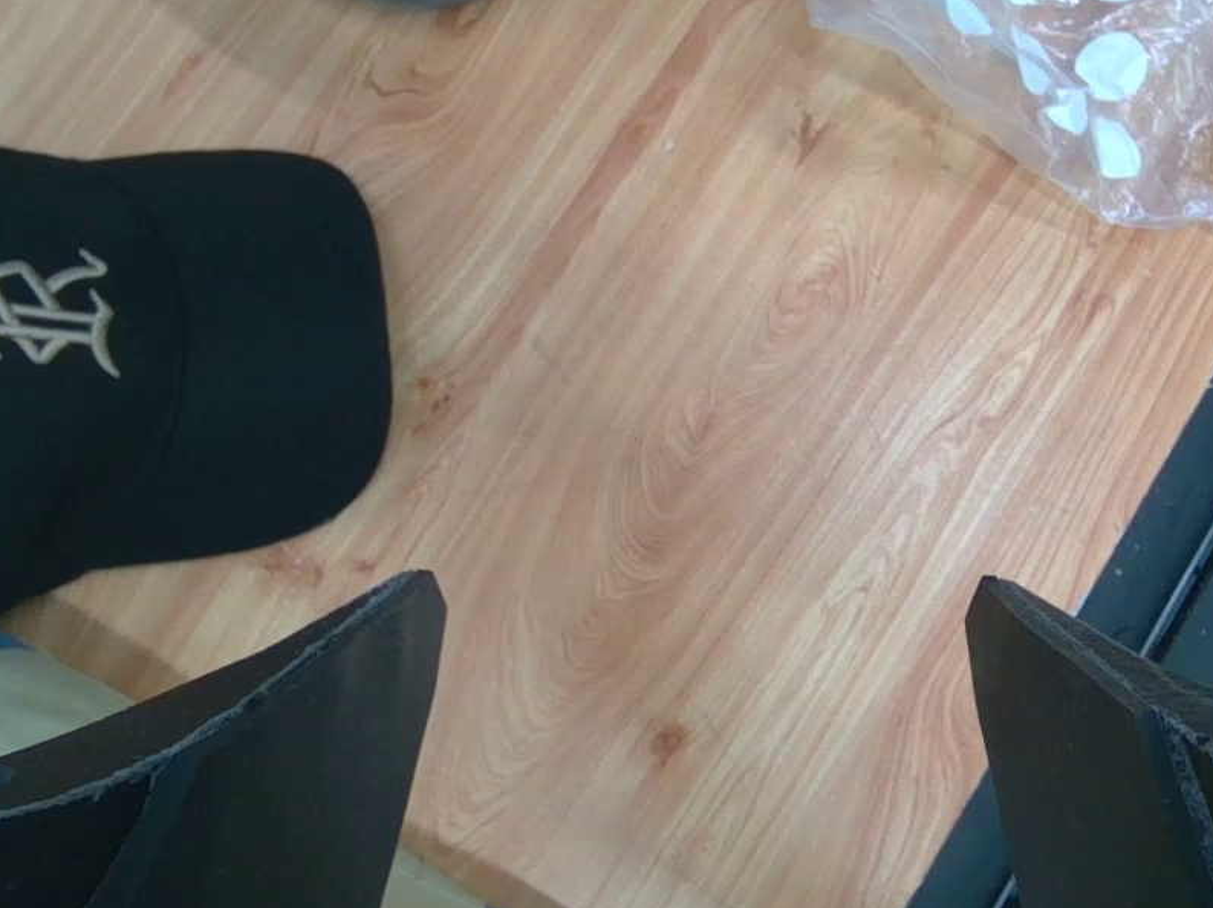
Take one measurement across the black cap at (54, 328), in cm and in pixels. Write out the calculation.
True span ~ 16.5 cm
Endpoints: (54, 158), (54, 586)
Span in the image = 586 - 158 = 428 px
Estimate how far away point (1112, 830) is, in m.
0.097
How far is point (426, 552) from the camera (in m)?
0.403
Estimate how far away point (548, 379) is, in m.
0.413
